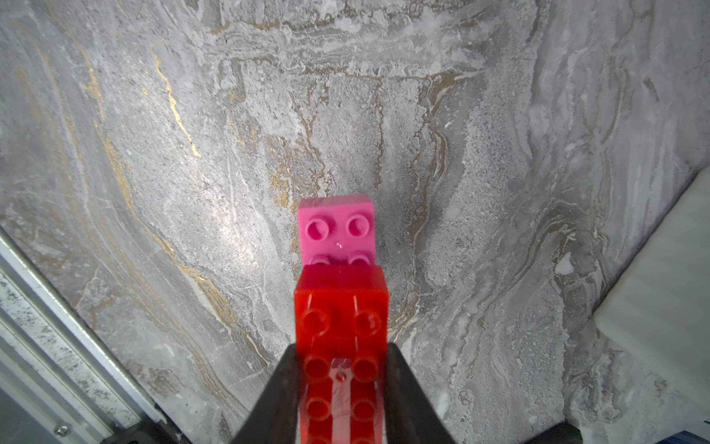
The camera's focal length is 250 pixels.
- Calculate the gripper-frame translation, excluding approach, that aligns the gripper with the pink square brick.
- 0.1 inches left and 1.8 inches up
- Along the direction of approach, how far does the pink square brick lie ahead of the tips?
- 0.8 inches
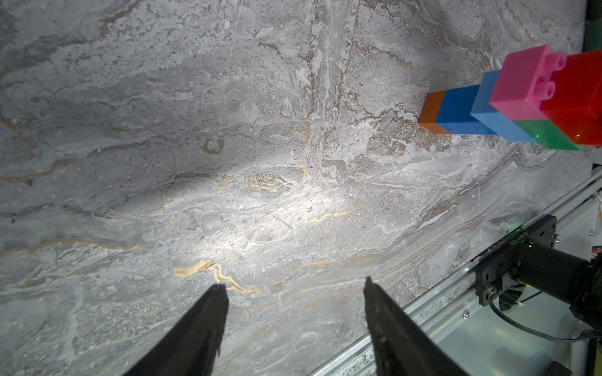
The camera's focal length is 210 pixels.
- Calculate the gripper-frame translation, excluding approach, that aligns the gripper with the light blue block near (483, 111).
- 5.4 inches right and 2.3 inches up
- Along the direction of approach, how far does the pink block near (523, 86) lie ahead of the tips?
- 2.9 inches
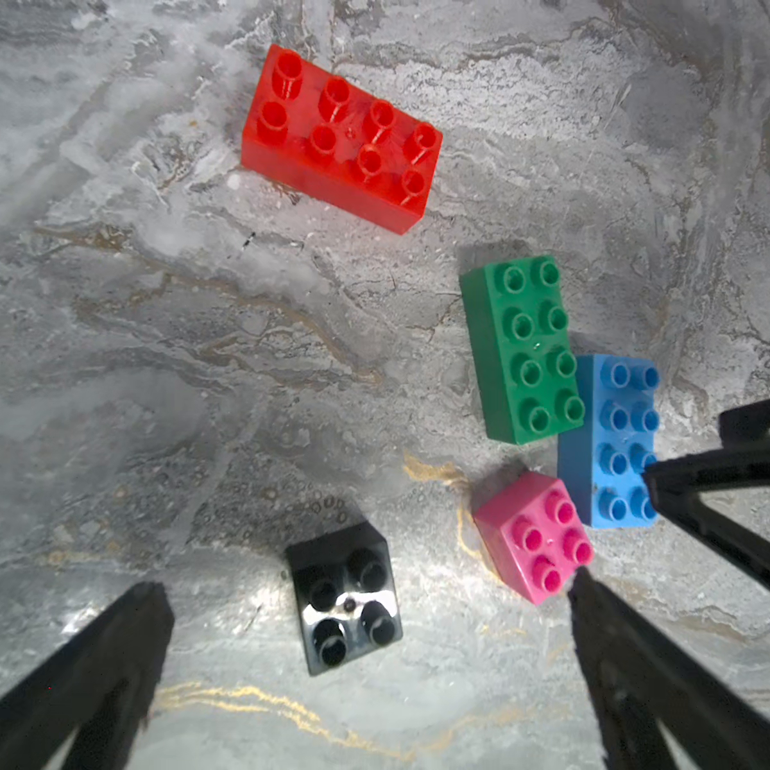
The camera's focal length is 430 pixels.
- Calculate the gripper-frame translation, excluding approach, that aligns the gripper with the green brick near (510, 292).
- 2.0 inches right and 1.6 inches up
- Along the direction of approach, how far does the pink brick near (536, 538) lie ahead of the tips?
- 1.9 inches
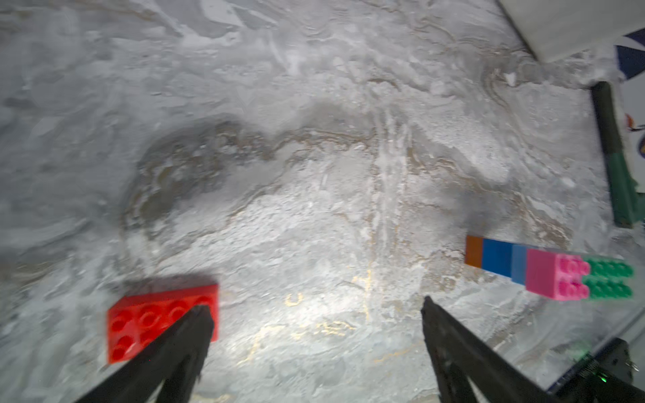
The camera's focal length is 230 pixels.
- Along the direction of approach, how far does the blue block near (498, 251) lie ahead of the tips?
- 4.5 inches
